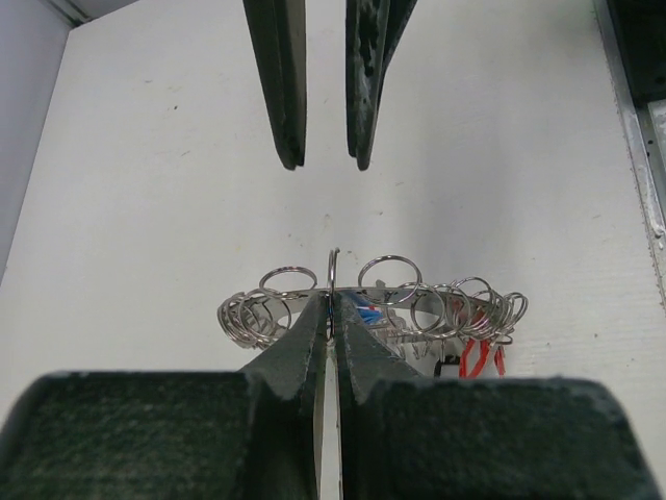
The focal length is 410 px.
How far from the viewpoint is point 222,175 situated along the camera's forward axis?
0.431 m

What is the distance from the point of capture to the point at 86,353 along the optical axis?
1.413ft

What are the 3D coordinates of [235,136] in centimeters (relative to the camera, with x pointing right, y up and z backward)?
(-10.6, 12.6, -44.0)

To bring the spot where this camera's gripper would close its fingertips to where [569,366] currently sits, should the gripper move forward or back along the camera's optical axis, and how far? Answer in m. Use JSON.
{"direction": "forward", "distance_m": 0.117}

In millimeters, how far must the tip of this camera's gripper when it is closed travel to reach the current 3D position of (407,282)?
183

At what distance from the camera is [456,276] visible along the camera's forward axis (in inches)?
12.22

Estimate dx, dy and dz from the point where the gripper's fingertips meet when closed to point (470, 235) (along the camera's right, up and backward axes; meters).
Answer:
(0.106, 0.032, -0.166)

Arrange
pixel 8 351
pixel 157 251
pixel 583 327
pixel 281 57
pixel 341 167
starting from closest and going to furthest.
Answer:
pixel 281 57
pixel 583 327
pixel 341 167
pixel 157 251
pixel 8 351

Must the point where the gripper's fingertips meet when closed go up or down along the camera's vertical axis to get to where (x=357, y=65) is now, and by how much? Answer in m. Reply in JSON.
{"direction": "up", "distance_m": 0.057}

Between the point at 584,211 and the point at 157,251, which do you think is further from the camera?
the point at 157,251

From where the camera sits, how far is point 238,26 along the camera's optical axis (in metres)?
0.491

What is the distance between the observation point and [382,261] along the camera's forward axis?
0.336 meters

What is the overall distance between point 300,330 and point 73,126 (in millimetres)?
611

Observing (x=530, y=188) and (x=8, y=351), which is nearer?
(x=530, y=188)

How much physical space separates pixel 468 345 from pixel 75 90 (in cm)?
63.6

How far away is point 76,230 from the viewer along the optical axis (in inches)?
19.50

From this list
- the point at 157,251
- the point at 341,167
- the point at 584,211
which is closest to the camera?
the point at 584,211

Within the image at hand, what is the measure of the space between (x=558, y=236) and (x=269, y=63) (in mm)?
272

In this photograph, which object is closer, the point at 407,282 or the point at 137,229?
the point at 407,282

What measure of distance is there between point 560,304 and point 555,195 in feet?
0.269

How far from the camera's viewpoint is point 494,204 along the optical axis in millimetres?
315

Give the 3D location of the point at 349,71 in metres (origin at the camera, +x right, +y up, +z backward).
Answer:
(0.003, 0.039, -0.086)

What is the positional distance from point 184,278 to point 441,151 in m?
0.274

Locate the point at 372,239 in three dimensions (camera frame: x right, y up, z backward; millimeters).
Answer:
(33, 13, -346)

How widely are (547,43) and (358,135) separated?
33.4cm

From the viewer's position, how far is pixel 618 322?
0.263 metres

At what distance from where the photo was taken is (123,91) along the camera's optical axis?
1.780ft
